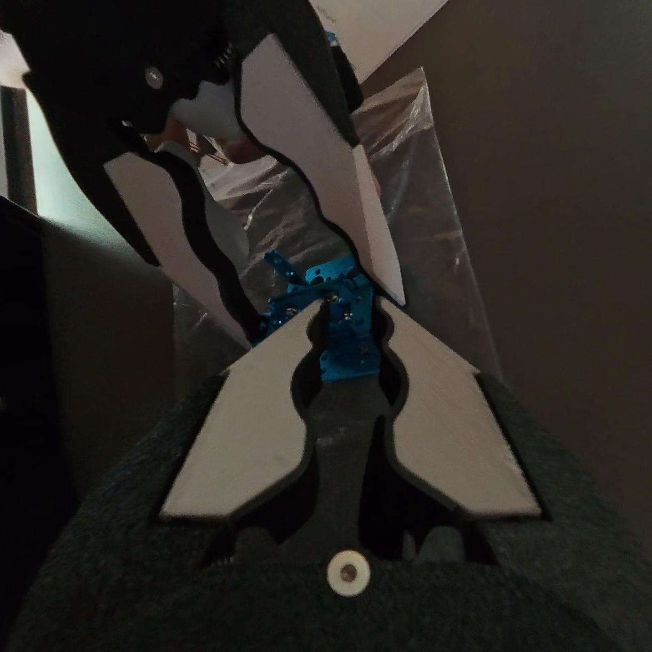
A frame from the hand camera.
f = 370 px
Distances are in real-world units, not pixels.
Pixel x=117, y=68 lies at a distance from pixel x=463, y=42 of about 16.8 cm.
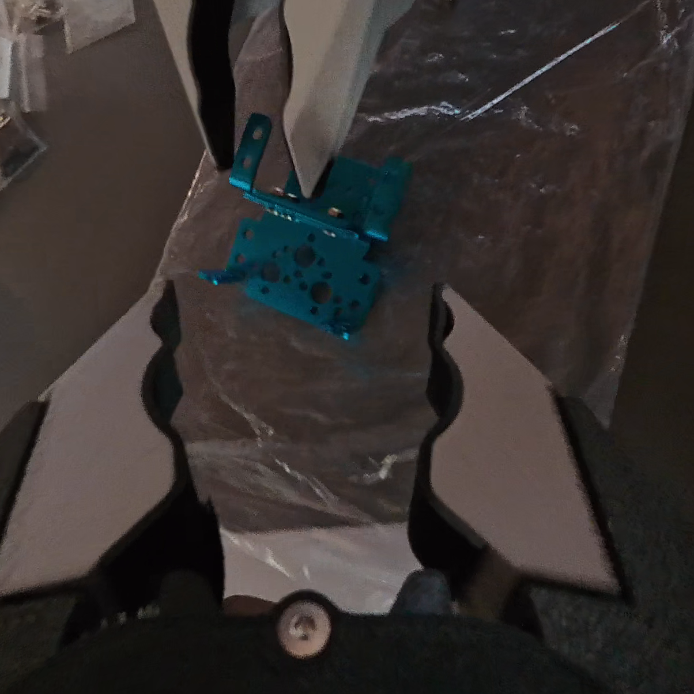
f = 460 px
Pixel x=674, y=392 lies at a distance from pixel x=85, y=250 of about 23.1 cm.
